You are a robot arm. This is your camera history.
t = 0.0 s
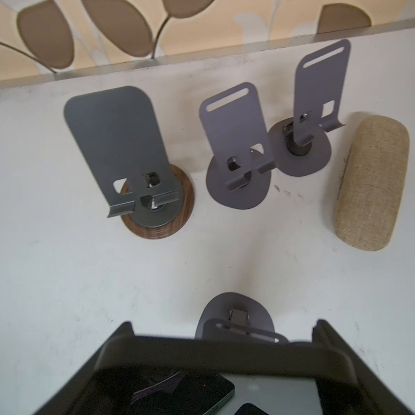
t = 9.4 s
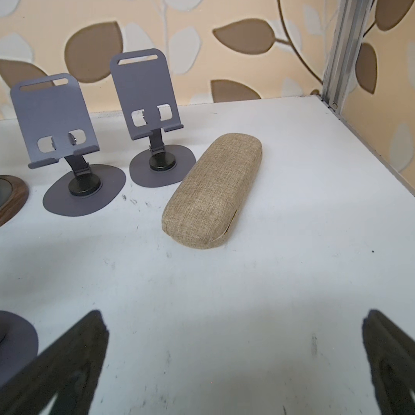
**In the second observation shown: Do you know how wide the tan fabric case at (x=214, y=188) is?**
0.064 m

